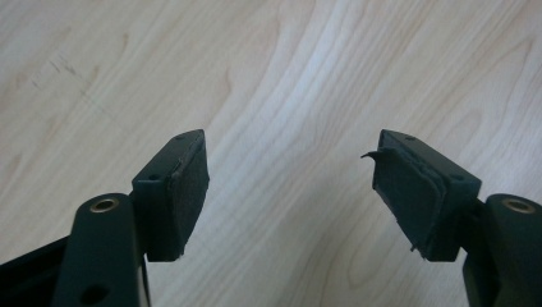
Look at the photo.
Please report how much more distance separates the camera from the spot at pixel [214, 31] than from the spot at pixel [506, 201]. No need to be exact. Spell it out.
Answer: Twelve centimetres.
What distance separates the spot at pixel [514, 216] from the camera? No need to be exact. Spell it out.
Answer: Six centimetres.
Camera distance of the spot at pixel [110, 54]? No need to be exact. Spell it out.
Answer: Twenty-one centimetres.
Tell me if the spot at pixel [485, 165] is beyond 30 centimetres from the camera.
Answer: No.
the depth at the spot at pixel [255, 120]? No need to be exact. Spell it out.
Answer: Sixteen centimetres.
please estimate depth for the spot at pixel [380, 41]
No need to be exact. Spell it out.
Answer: Sixteen centimetres.
